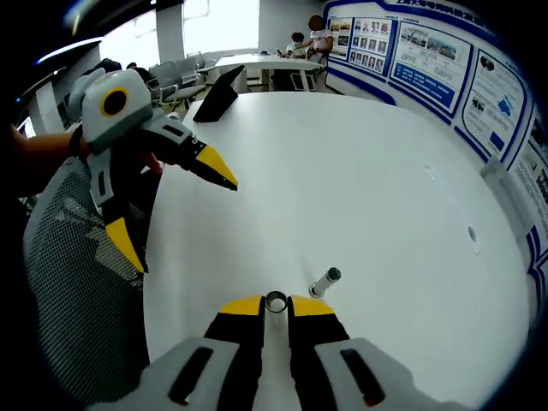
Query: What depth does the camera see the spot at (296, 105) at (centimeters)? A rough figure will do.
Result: around 46 cm
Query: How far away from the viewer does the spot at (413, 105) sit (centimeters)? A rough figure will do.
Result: around 149 cm
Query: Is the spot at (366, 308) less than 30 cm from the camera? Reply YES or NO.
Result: YES
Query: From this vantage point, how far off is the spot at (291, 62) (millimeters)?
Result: around 1382 mm
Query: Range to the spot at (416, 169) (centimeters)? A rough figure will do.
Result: around 32 cm
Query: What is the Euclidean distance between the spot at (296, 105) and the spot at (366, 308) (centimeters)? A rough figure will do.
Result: around 52 cm
